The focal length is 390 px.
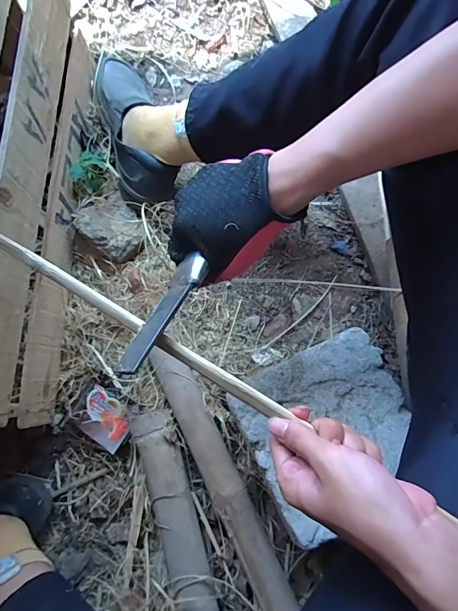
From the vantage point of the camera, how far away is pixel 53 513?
55.1cm

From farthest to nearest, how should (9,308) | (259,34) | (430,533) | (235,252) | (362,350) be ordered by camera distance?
(259,34) > (362,350) > (9,308) > (235,252) > (430,533)

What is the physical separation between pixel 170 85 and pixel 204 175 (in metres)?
0.449

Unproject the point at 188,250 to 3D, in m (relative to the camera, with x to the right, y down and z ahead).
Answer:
(-0.038, -0.051, 0.356)

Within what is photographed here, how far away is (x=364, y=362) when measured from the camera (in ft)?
1.567

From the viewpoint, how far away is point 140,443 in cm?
51.2

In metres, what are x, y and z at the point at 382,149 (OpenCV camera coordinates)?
(0.119, -0.121, 0.299)

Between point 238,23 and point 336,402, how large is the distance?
71.1 cm

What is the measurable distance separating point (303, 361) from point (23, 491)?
399mm

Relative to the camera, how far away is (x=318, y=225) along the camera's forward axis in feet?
2.052

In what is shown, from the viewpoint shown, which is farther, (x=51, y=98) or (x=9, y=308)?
(x=51, y=98)

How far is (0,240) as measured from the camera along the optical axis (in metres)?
0.376

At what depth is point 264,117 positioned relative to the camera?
1.459 ft

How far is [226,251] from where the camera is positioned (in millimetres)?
343

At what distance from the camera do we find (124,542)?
1.780 ft

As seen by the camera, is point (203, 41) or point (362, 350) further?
point (203, 41)

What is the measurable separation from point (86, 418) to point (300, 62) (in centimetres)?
52.6

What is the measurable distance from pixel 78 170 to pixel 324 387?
1.541 ft

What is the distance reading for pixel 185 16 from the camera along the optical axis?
741 millimetres

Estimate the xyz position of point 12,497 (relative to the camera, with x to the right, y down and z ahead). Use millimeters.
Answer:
(-273, 242, 487)

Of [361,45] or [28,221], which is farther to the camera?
[28,221]

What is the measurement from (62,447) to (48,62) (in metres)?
0.526

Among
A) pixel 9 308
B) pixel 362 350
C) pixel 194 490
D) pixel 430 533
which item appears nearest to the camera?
pixel 430 533
